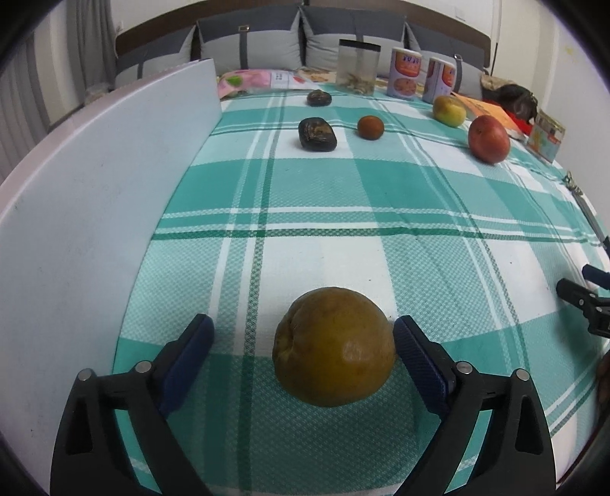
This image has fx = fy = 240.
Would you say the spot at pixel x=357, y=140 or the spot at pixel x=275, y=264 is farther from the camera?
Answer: the spot at pixel x=357, y=140
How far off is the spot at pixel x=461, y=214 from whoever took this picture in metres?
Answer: 0.168 meters
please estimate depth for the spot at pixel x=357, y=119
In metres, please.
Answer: 0.286 meters
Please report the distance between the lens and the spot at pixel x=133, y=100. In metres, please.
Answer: 0.104 meters
